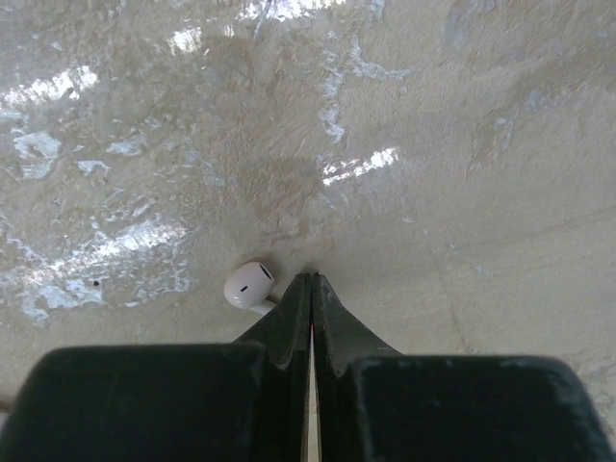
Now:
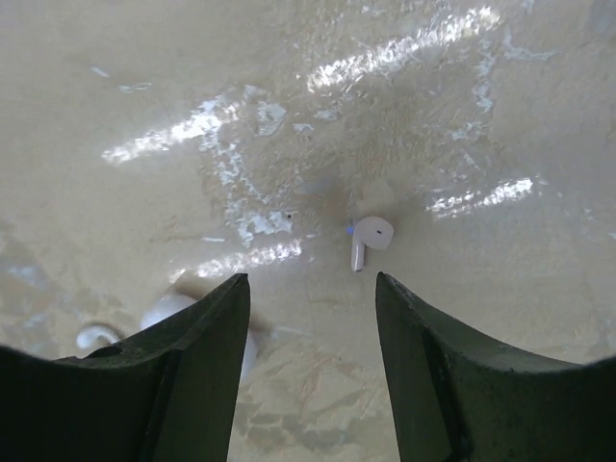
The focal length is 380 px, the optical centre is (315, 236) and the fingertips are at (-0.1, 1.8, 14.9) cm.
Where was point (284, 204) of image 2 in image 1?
[85, 269]
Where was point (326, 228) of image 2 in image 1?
[152, 293]
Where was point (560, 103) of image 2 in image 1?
[420, 131]
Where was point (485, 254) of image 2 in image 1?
[352, 300]
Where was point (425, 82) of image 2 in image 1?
[258, 103]
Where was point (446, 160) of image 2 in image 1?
[295, 200]
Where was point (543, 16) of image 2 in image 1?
[395, 25]
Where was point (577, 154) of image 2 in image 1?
[441, 187]
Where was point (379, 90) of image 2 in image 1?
[197, 114]
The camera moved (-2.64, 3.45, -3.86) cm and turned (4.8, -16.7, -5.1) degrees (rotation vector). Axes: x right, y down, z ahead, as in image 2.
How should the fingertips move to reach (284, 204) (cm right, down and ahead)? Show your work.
In image 1: (85, 269)
Lens distortion: small
Without the rotation = (85, 269) rotated by (-4.8, 16.7, 5.1) degrees = (213, 282)
Disparity in y = 282 - 204 = 78 px
Pixels from centre = 282 - 236 = 46 px
Depth = (focal length * move down - pixels from centre * move ahead) / disparity = (380 * 3.45 - 46 * (-3.86)) / 78 = (1311 - (-177.56)) / 78 = 1488.56 / 78 = 19.1 cm
Right of the camera = (x - centre x) * depth / focal length = (284 - 315) * 19.1 / 380 = -1.6 cm
Down from the camera = (y - centre y) * depth / focal length = (204 - 236) * 19.1 / 380 = -1.6 cm
Offset = (right, down, depth) - fingertips = (-1.6, -1.6, 19.1) - (-0.1, 1.8, 14.9) = (-1.5, -3.4, 4.2) cm
Would the fingertips close on that exact spot? no
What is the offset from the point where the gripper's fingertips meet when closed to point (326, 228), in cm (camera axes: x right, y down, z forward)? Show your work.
In image 1: (152, 293)
Lens distortion: small
Without the rotation = (152, 293) rotated by (-4.8, 16.7, 5.1) degrees = (265, 311)
Disparity in y = 311 - 228 = 83 px
Pixels from centre = 311 - 236 = 75 px
Depth = (focal length * move down - pixels from centre * move ahead) / disparity = (380 * 3.45 - 75 * (-3.86)) / 83 = (1311 - (-289.5)) / 83 = 1600.5 / 83 = 19.3 cm
Right of the camera = (x - centre x) * depth / focal length = (326 - 315) * 19.3 / 380 = 0.6 cm
Down from the camera = (y - centre y) * depth / focal length = (228 - 236) * 19.3 / 380 = -0.4 cm
Offset = (right, down, depth) - fingertips = (0.6, -0.4, 19.3) - (-0.1, 1.8, 14.9) = (0.7, -2.2, 4.4) cm
Would the fingertips close on that exact spot? no
